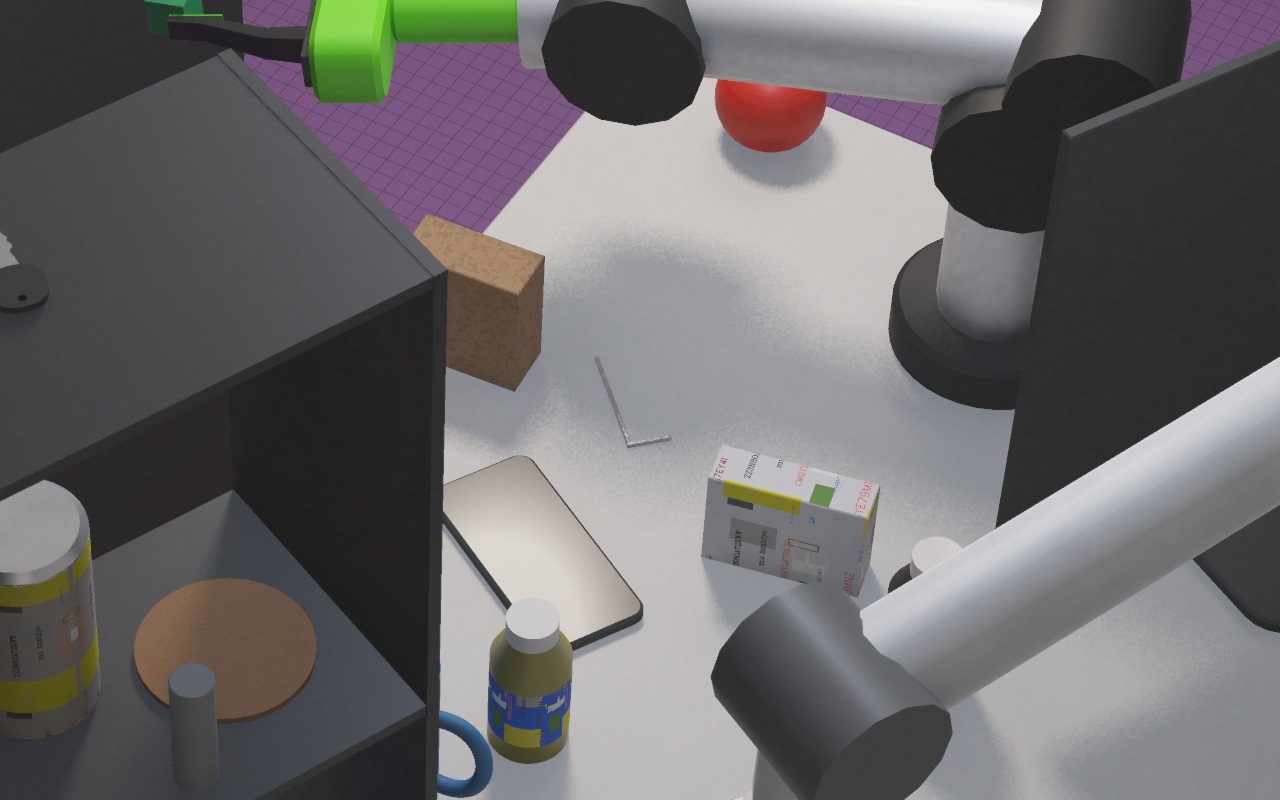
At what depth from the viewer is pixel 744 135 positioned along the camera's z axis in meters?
2.688

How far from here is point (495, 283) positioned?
8.221 feet

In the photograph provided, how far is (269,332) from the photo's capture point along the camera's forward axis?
176.6 centimetres

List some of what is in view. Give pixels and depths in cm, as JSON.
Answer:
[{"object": "box", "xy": [789, 520], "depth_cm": 243.3}, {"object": "phone", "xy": [537, 549], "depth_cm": 246.8}]

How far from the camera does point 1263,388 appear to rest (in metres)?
2.053

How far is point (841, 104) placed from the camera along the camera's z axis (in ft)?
13.577

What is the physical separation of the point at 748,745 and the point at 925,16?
435mm

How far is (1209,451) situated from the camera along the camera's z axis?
2033 mm

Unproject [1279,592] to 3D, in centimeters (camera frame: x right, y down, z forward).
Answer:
(37.8, 11.4, 247.0)

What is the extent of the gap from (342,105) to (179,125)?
2261mm

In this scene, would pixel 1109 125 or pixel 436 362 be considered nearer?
pixel 436 362

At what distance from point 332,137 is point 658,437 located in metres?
1.587

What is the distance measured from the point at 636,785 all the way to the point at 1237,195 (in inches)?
18.65

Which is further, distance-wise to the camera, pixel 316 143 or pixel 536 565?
pixel 536 565

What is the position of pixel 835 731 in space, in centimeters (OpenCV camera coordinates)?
(9.1, 15.5, 195.0)

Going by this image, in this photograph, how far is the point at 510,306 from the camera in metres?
2.511

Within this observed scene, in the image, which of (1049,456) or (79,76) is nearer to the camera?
(1049,456)

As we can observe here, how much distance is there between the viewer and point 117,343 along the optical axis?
5.767 feet
